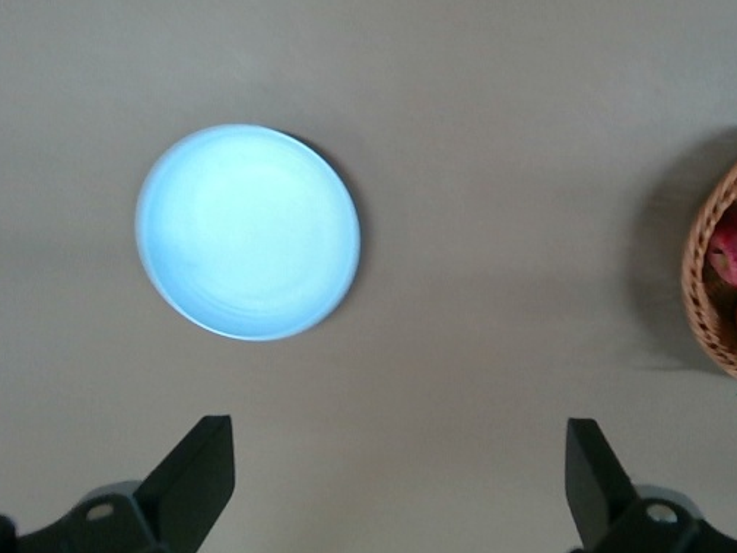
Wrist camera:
### How much approach distance remains between the fingertips and the blue plate at (247, 223) in inches?
Roughly 14.6 inches

### on the wrist cam picture how far up or down is the blue plate at (247, 223) from where the fingers aim
(Unit: inches)
1.7 inches up

### Give the lateral move that would center the gripper on the blue plate at (247, 223). (Unit: inches)
6.6 inches to the left

